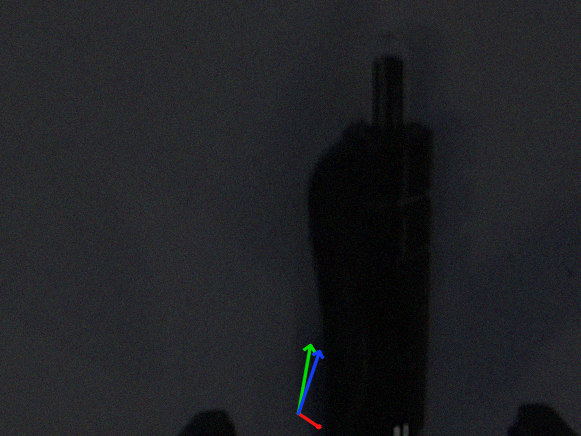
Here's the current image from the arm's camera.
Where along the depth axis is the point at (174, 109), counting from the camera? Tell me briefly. Looks like 4.9 inches.
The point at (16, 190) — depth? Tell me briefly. Close to 5.1 inches.
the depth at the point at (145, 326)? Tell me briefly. Estimated at 5.3 inches.
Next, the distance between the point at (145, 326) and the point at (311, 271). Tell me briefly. Straight line: 1.0 inches.
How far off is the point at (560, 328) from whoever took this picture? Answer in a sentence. The point at (560, 328) sits about 5.2 inches away.
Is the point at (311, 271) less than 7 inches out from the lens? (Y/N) Y
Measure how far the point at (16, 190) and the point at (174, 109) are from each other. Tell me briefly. Just about 0.9 inches.
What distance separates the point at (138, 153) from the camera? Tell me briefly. Roughly 5.0 inches from the viewpoint.
